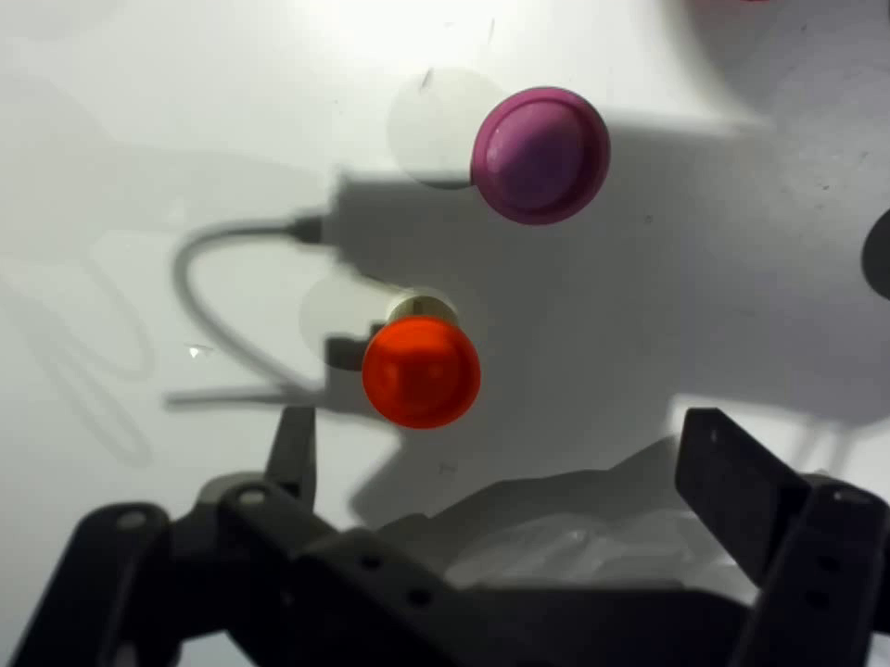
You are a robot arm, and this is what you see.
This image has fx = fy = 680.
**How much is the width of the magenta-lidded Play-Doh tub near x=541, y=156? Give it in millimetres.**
About 51 mm.

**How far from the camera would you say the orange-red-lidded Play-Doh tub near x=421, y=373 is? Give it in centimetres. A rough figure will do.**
Depth: 30 cm.

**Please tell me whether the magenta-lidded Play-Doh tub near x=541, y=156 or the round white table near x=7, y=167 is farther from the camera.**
The round white table, I'd say.

